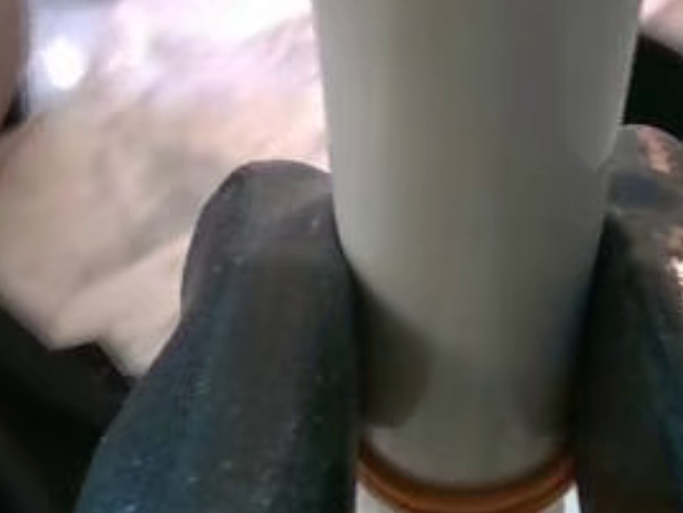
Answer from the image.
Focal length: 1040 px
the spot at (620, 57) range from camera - 2.7 inches.
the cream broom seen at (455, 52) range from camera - 2.5 inches.
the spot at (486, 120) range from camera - 2.6 inches.
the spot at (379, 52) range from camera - 2.6 inches.
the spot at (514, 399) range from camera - 3.4 inches.
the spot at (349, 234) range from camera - 3.1 inches.
